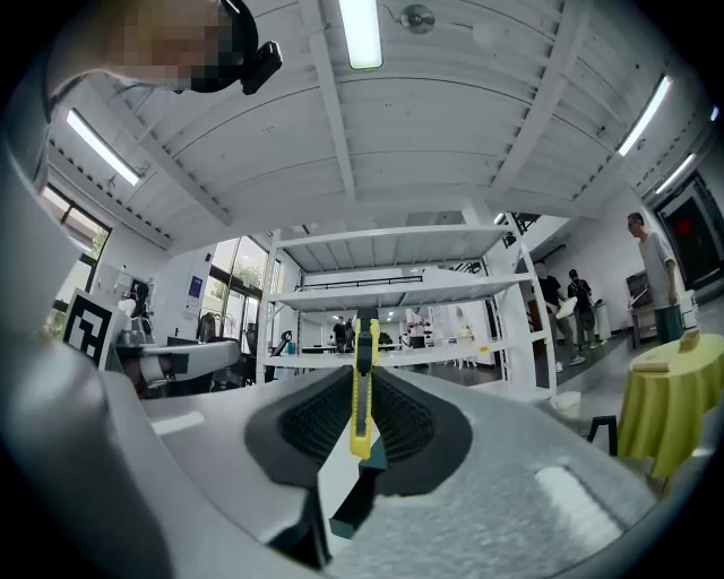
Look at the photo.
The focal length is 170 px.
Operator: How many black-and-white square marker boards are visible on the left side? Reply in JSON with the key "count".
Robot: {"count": 1}
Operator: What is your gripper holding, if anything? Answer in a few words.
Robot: A yellow utility knife
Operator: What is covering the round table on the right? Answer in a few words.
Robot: A yellow tablecloth
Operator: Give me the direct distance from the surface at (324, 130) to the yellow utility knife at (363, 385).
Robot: Approx. 185 cm.
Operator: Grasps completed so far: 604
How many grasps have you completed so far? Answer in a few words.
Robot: 604 grasps
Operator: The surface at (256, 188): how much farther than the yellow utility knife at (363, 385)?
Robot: Approx. 161 cm.
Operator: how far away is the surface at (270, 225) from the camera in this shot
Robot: Approx. 206 cm.
